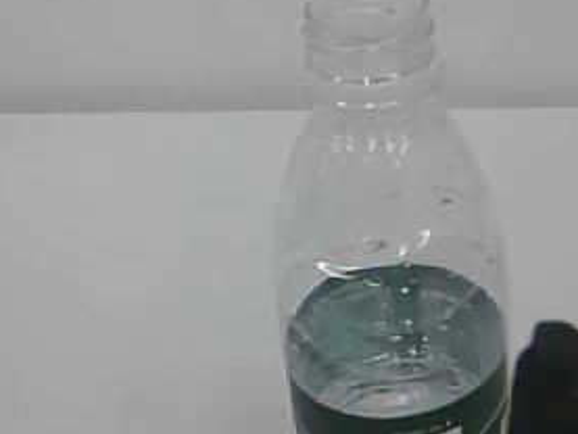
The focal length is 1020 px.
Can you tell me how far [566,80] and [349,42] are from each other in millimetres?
355

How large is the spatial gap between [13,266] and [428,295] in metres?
0.271

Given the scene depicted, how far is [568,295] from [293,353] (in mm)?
180

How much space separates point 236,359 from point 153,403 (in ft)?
0.118

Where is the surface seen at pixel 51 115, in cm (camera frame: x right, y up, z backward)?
(-14.0, 5.9, -59.5)

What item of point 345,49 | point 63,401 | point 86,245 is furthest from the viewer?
point 86,245

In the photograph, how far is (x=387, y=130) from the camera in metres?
0.228

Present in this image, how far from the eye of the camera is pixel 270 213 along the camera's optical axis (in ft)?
1.567

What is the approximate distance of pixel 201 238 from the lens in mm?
467

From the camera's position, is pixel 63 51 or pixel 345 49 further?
pixel 63 51

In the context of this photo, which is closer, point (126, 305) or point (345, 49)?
point (345, 49)

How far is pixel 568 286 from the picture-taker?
410 mm

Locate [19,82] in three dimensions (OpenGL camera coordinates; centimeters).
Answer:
(-16.1, 8.1, -60.4)

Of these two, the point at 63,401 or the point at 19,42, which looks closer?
the point at 63,401

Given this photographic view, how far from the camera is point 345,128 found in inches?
9.06

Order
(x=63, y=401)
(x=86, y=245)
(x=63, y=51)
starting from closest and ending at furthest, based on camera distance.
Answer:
(x=63, y=401) → (x=86, y=245) → (x=63, y=51)

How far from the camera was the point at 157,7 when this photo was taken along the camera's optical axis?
55.9cm

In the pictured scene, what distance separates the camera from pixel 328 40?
22.2 cm

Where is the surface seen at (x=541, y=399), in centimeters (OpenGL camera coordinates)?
(2.6, -1.9, -11.0)

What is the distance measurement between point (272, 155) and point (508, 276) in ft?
0.503

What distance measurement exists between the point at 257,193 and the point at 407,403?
255 mm

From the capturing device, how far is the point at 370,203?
0.780ft

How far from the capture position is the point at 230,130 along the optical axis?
55.4cm
